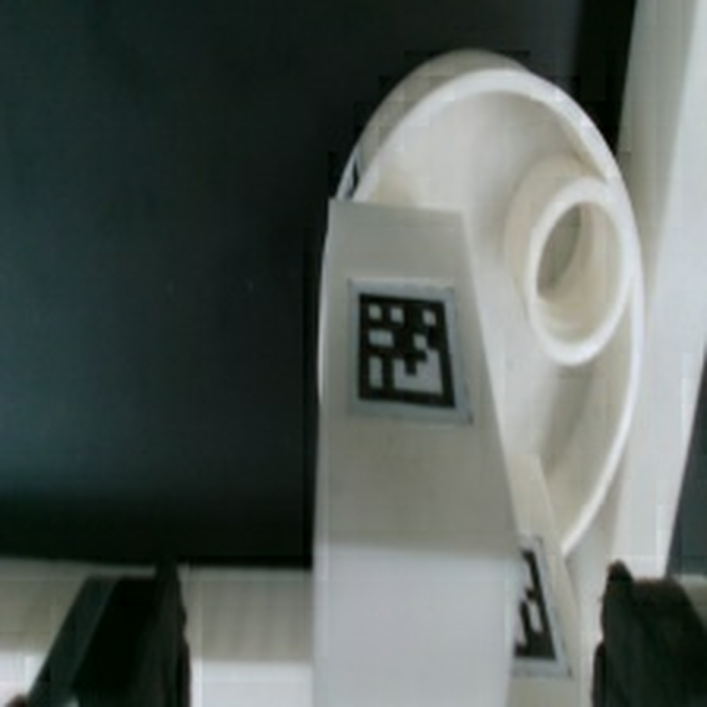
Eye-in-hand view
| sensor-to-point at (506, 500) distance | 90 mm. |
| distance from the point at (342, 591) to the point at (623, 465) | 121 mm. |
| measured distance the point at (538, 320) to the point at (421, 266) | 49 mm. |
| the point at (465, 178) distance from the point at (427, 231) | 42 mm. |
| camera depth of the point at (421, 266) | 119 mm. |
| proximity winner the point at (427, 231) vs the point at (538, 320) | The point at (427, 231). |
